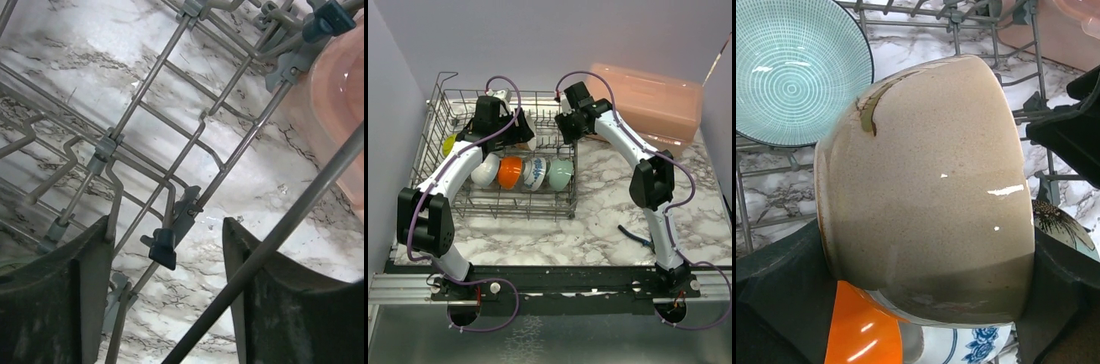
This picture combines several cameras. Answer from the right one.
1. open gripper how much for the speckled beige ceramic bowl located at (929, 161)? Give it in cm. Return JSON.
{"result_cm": 6.7}
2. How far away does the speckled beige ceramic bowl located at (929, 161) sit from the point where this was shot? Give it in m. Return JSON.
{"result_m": 0.097}
